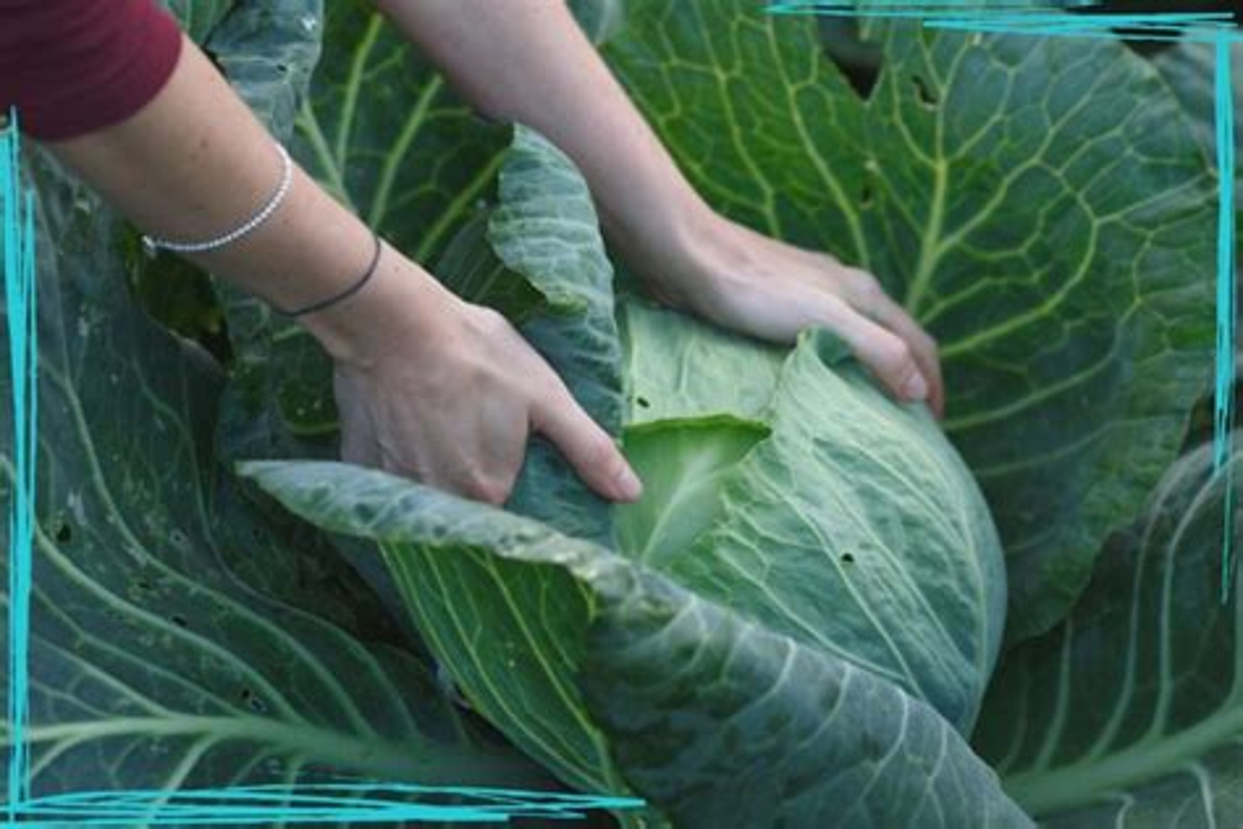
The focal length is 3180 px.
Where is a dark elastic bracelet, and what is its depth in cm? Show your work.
Location: (344, 292)
Opposite edges: (287, 316), (381, 247)
Size in pixels = √((381 - 287)² + (316 - 247)²) = 117 px
Physical size ≈ 4.7 cm
Distance = focal length × physical size / size in pixels = 3180 × 4.7 / 117 = 127.7 cm
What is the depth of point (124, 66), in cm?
118.2
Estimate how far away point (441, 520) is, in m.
1.236
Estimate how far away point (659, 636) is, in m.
1.197
